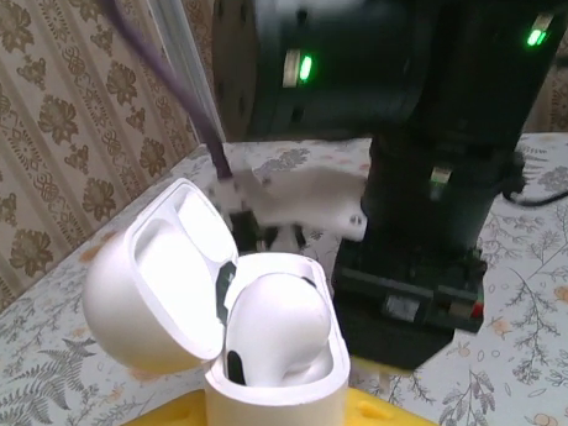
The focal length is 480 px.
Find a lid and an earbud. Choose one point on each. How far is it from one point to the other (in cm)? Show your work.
Lid: at (135, 315), depth ~ 5.9 cm
Earbud: at (278, 327), depth ~ 6.7 cm
Difference in the image plane ~ 1.8 cm
Depth difference = 6.7 - 5.9 = 0.8 cm
Distance = sqrt(difference in the image plane**2 + depth difference**2) = sqrt(1.8**2 + 0.8**2) = 2.0 cm
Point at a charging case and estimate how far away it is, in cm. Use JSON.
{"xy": [159, 277], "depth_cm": 6.9}
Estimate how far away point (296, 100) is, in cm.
14.7
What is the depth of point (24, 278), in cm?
67.4
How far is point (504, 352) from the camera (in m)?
0.370
